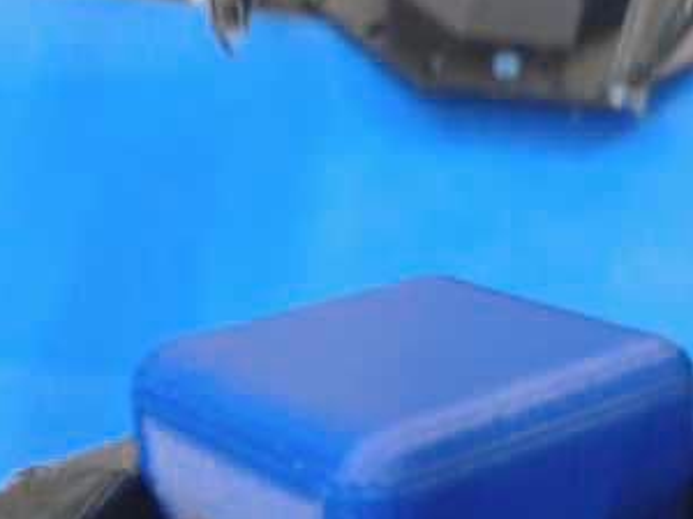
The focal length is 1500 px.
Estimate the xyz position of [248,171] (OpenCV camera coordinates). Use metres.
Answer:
(-0.041, -0.037, 0.642)

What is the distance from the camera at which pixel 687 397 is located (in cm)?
12.9

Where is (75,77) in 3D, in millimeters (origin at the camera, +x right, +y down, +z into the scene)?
(-118, -79, 674)

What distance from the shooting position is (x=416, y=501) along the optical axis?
0.11 m

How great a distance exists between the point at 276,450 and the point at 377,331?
25mm

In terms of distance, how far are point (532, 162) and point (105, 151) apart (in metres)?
0.18

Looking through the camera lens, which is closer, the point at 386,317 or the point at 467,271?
the point at 386,317

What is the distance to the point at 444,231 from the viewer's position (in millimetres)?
623

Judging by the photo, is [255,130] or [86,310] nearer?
[86,310]

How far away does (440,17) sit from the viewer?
0.69 m

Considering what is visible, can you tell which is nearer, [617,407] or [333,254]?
[617,407]

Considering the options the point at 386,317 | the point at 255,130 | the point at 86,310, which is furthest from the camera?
the point at 255,130

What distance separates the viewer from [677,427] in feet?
0.42

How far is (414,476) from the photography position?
4.42 inches

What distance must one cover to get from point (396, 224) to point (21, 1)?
212mm

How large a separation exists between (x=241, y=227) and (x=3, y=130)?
0.11 metres

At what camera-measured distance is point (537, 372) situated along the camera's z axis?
125mm

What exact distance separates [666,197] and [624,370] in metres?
0.53

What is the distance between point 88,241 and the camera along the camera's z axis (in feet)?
2.01

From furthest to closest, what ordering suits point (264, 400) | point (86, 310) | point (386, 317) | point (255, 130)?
point (255, 130) > point (86, 310) > point (386, 317) > point (264, 400)

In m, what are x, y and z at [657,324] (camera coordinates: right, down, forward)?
(0.123, 0.025, 0.593)

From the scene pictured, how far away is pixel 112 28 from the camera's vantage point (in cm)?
69.5
